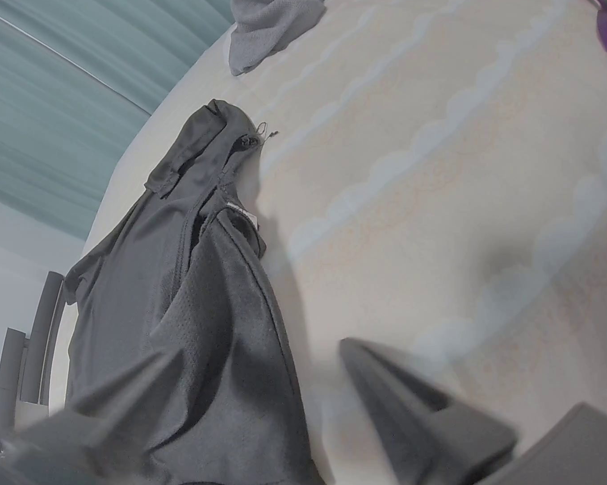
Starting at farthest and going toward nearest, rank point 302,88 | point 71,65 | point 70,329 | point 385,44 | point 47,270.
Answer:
point 47,270
point 71,65
point 70,329
point 302,88
point 385,44

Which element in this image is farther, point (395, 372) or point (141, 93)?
point (141, 93)

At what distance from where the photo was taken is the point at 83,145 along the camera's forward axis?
1109 mm

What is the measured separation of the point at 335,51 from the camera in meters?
0.180

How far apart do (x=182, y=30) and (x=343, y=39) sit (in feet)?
4.682

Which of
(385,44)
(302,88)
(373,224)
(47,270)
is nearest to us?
(373,224)

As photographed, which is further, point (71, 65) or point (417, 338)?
point (71, 65)

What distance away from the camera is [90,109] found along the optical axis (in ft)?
3.174

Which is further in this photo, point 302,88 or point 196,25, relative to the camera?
point 196,25

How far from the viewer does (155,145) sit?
458 mm

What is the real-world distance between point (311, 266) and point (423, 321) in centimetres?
5.8

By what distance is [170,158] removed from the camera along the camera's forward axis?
249 mm

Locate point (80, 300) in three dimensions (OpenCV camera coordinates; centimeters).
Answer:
(-45.6, 13.3, 33.6)

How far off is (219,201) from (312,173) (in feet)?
0.202

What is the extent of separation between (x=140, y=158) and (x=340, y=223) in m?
0.685

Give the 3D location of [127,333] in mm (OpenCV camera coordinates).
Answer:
(-185, 102, 194)

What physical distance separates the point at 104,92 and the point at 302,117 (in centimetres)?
168.6

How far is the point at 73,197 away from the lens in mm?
1357

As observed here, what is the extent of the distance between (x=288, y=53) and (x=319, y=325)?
11.76 inches

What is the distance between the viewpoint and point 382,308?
94mm

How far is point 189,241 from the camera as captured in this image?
16.8 cm

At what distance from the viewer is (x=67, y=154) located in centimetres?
108.5

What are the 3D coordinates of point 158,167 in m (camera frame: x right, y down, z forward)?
(-0.193, -0.103, 0.263)
